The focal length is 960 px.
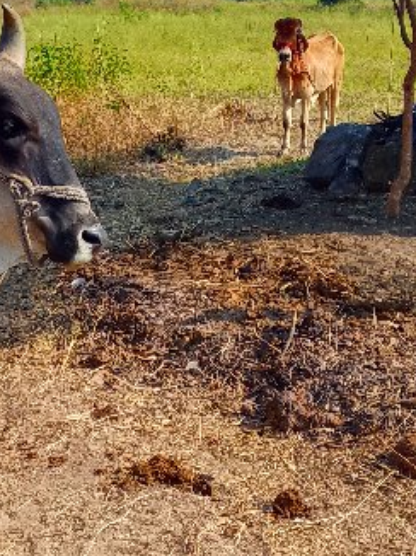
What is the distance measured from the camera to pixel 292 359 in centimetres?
489

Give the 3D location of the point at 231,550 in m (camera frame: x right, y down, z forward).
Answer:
(0.08, 0.97, 3.46)

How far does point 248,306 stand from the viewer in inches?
218

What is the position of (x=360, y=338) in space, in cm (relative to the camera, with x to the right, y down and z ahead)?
(79, 31, 510)

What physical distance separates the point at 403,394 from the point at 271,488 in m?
1.00

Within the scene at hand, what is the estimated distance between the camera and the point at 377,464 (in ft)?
13.5

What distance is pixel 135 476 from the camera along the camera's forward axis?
3.90m

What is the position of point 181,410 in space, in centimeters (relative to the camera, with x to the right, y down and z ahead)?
(-13, 63, 456)

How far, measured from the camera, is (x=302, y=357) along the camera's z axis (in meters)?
4.91

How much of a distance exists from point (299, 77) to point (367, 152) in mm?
1959

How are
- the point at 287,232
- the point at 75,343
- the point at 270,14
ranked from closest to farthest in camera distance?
1. the point at 75,343
2. the point at 287,232
3. the point at 270,14

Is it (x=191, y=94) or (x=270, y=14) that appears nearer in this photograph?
(x=191, y=94)

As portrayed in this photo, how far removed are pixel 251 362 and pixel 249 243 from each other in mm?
1954

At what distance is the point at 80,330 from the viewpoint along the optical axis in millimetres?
5352

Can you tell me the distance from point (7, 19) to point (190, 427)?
2130 millimetres

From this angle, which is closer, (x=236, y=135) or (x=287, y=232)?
(x=287, y=232)

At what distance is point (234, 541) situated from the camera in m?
3.51

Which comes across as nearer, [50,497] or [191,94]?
[50,497]

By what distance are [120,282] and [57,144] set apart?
3.37 metres

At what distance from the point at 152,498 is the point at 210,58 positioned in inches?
621

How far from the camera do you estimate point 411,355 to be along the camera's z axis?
4.97m

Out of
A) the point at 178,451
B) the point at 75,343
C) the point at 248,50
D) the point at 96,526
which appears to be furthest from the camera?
the point at 248,50

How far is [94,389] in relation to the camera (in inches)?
186
